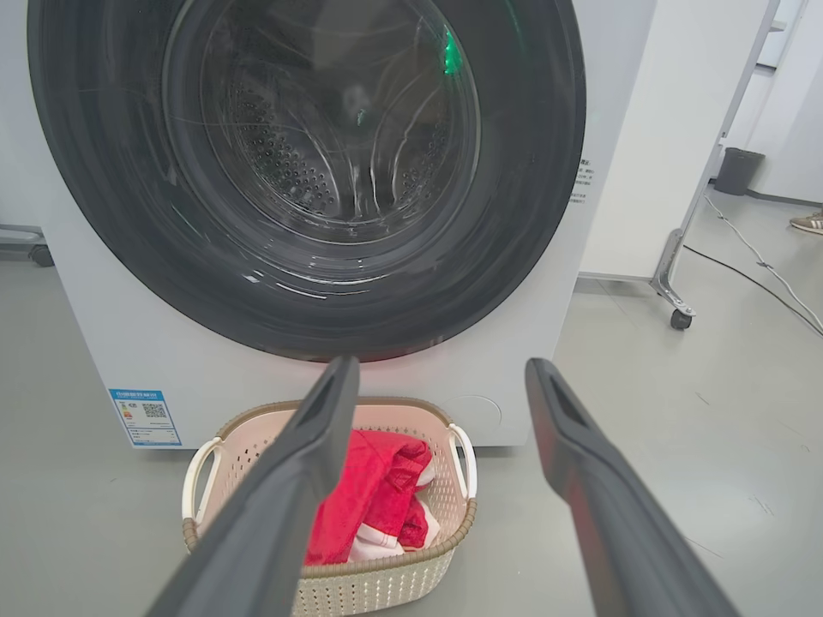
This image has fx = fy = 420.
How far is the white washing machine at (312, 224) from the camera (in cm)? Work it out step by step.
Real size ≈ 55.2 cm
Edge pixels: (41, 224), (590, 224)
Size in the image = 590 − 41 = 549 px
Distance from the camera = focal length × real size ÷ size in the image = 420 × 55.2 ÷ 549 = 42.2 cm
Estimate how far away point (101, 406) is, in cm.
60.1
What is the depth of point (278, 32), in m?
0.366
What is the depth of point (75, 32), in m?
0.301
